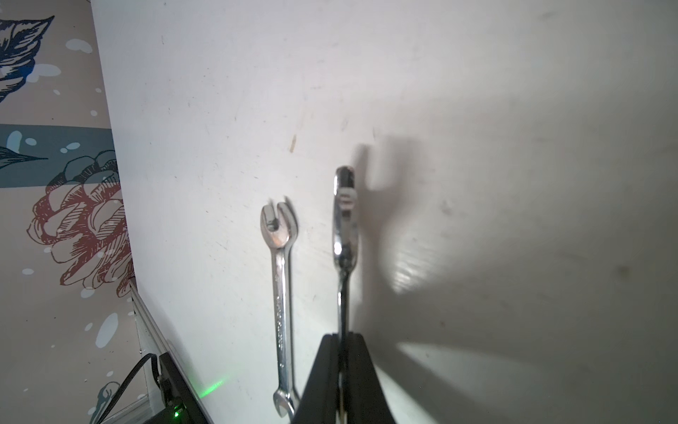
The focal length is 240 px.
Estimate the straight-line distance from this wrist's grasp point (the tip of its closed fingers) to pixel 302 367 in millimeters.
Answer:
45

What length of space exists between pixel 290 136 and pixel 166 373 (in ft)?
1.207

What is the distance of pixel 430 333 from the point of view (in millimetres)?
76

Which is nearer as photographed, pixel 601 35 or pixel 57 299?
pixel 601 35

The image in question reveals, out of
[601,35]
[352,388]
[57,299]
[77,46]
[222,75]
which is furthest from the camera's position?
[57,299]

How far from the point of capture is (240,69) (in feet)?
0.395

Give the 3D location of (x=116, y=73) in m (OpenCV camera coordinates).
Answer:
(-0.273, -0.157, 0.291)

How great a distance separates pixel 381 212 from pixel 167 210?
0.245 metres

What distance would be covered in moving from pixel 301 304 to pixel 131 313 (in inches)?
21.98

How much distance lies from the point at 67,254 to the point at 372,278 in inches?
21.94

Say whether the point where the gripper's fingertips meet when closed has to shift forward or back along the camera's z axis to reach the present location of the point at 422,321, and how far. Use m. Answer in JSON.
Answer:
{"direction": "back", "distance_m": 0.018}

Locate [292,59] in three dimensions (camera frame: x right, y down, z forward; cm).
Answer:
(-1.9, -5.7, 9.6)

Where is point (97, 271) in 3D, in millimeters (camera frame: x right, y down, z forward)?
(-433, 103, 426)

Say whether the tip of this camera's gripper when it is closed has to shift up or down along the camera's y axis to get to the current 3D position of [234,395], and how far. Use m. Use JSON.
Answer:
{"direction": "down", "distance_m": 0.090}

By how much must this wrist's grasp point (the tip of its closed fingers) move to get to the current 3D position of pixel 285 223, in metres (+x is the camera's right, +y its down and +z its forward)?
(-0.025, -0.045, 0.014)

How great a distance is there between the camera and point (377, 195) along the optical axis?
0.262ft

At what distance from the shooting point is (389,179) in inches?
2.98

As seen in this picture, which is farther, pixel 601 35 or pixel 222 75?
pixel 222 75

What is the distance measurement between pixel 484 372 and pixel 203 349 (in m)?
0.252

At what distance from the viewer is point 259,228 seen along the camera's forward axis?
0.432 feet

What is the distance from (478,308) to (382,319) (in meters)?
0.034

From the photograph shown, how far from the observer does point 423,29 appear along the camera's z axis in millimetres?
63

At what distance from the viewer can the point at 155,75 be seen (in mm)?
205

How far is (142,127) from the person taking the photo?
0.828 feet

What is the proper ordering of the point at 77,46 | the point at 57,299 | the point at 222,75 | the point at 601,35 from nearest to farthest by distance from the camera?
the point at 601,35 → the point at 222,75 → the point at 77,46 → the point at 57,299

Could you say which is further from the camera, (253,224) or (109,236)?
(109,236)

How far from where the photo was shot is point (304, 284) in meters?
0.114
